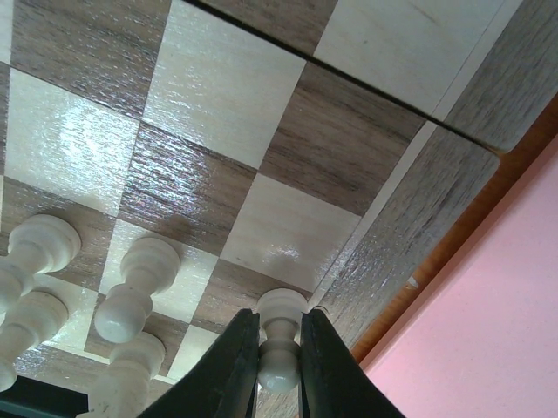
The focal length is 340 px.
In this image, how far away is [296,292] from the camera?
104mm

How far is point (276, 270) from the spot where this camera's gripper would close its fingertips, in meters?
0.017

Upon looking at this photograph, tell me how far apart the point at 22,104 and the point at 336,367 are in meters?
0.092

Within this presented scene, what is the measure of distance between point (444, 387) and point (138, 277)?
0.146 m

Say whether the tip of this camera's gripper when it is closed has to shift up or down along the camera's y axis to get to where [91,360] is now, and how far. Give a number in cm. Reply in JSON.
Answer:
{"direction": "down", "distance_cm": 2.1}

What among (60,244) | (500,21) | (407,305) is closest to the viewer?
(500,21)

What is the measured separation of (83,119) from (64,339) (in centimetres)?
8.1

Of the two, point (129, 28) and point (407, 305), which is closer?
point (129, 28)

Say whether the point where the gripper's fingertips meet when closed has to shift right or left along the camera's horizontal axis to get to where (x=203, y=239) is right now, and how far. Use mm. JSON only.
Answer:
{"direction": "left", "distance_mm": 23}

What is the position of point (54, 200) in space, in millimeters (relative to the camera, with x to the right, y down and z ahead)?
(-62, -2, 93)

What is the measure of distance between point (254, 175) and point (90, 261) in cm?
5.8

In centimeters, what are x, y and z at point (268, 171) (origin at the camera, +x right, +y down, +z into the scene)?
(-0.3, -0.9, 8.7)

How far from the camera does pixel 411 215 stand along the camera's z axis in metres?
0.091

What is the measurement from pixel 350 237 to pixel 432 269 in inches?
1.96

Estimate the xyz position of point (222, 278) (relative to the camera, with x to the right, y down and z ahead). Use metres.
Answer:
(-0.017, 0.021, 0.103)

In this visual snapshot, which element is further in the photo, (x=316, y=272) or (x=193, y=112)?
(x=316, y=272)

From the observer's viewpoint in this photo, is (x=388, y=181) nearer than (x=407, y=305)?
Yes

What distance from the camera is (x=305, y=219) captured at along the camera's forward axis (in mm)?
93

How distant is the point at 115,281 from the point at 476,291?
0.422 feet

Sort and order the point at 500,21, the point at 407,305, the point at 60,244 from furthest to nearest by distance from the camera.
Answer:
the point at 407,305
the point at 60,244
the point at 500,21

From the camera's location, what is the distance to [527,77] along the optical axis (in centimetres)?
7.5

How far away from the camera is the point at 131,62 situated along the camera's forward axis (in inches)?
2.99

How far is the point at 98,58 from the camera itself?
0.249 feet

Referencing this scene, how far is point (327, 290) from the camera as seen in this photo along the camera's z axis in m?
0.104

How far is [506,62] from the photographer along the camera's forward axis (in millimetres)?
73

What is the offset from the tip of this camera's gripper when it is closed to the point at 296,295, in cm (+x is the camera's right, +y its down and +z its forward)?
(0.4, -0.7, 0.8)

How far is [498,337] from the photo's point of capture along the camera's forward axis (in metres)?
0.140
